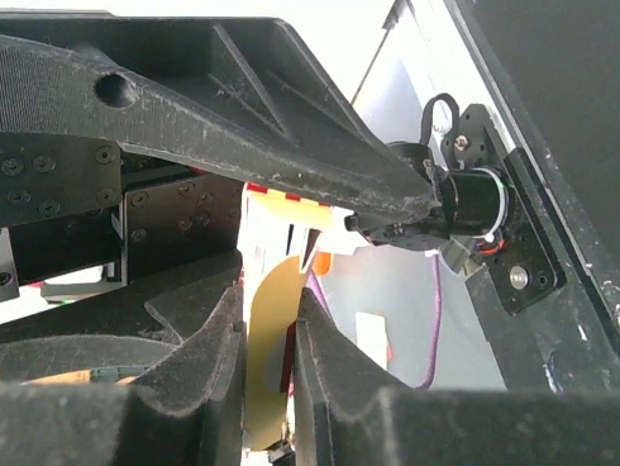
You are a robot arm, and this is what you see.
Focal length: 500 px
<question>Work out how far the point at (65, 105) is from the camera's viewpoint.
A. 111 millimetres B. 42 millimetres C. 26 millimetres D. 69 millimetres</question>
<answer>A</answer>
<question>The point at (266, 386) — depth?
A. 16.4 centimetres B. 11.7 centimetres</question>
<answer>B</answer>
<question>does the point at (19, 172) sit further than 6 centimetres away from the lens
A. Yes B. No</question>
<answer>A</answer>
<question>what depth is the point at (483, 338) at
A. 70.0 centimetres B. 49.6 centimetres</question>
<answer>B</answer>
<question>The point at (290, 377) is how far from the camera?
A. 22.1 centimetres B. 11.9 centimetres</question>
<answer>B</answer>
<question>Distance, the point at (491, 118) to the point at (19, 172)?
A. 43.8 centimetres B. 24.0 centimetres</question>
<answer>A</answer>
